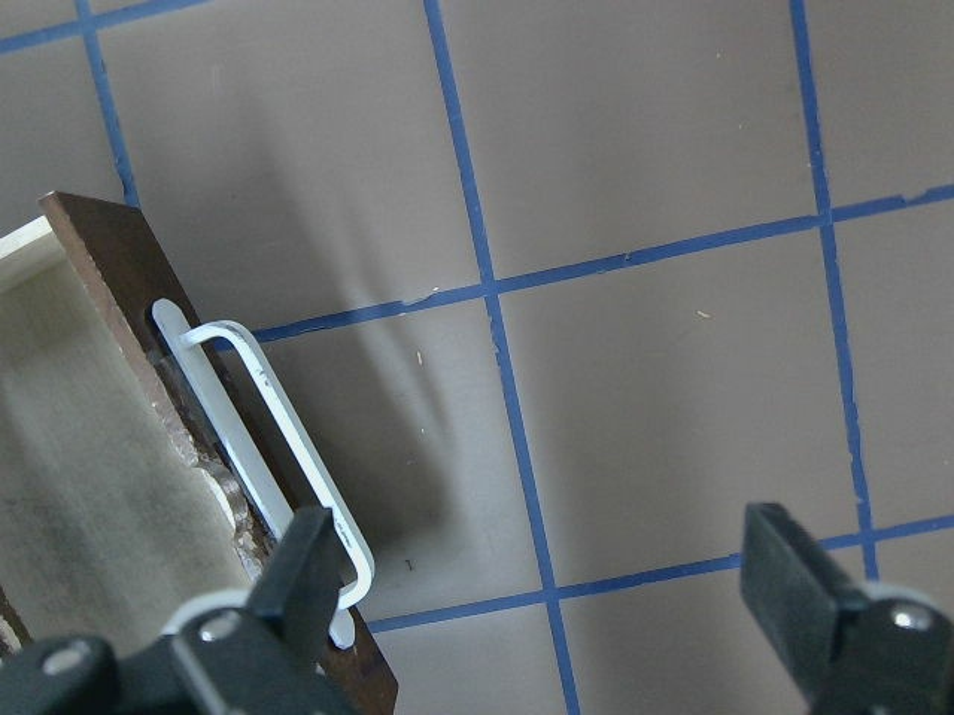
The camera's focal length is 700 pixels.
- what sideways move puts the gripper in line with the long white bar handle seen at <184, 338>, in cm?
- 17.0 centimetres left
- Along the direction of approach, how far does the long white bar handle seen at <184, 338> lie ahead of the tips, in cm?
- 19.5 centimetres
